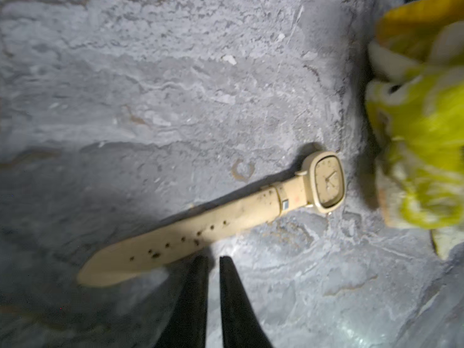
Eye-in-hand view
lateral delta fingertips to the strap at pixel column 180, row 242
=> Left by 16 millimetres
